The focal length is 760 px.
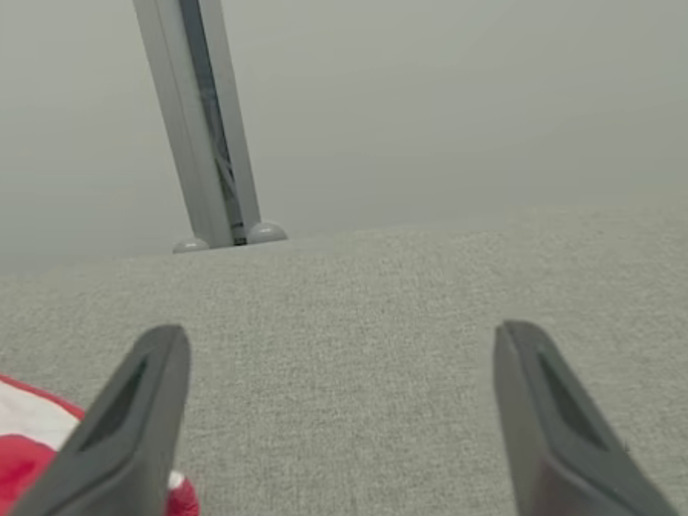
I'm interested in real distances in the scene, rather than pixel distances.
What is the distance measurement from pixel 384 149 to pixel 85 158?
273 millimetres

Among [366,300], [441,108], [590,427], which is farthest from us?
[441,108]

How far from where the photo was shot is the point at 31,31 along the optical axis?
2.073 feet

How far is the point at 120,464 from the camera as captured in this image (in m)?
0.076

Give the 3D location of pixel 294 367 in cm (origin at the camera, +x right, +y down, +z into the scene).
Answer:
(-2.0, 4.4, 29.6)

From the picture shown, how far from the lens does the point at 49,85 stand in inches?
25.70

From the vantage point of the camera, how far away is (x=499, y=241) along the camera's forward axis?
0.386m

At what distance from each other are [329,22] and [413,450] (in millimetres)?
485

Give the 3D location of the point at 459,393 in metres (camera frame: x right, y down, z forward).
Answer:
(0.041, 0.049, 0.271)

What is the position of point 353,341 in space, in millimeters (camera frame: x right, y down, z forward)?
(3, 35, 309)

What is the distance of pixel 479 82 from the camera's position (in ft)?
2.226

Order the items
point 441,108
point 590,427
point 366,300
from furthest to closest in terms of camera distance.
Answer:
point 441,108
point 366,300
point 590,427

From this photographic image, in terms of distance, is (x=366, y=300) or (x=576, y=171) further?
(x=576, y=171)

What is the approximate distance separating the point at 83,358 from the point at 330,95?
0.421m

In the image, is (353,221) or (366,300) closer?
(366,300)

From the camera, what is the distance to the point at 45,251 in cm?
72.2

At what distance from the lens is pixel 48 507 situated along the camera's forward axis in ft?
0.233

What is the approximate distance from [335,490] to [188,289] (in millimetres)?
165

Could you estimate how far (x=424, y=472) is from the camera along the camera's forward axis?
23.7cm

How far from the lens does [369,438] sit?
0.254 metres

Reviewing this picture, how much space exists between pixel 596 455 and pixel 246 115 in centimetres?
63.6

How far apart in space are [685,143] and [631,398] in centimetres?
52.4
